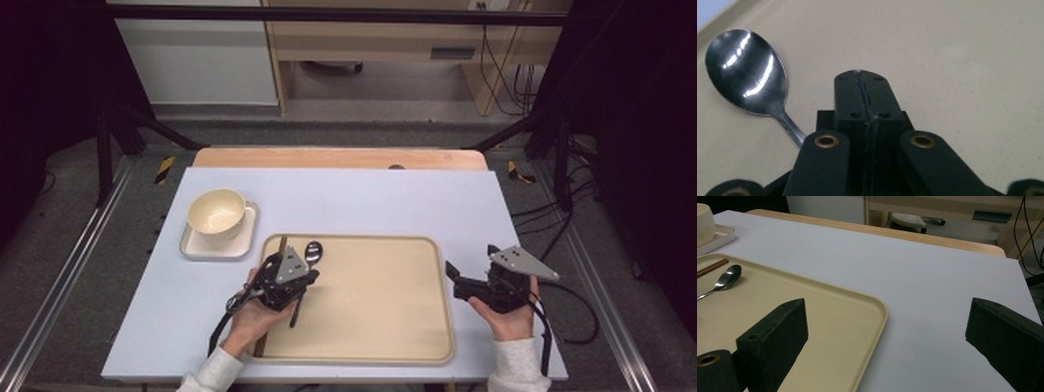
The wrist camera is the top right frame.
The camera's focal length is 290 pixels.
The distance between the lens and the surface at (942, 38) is 16.7 cm.
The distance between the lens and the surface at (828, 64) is 15.8 cm.
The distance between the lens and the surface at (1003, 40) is 16.6 cm.
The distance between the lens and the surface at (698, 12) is 18.3 cm.
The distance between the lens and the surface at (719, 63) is 13.3 cm.
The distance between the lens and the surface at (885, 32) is 16.9 cm.
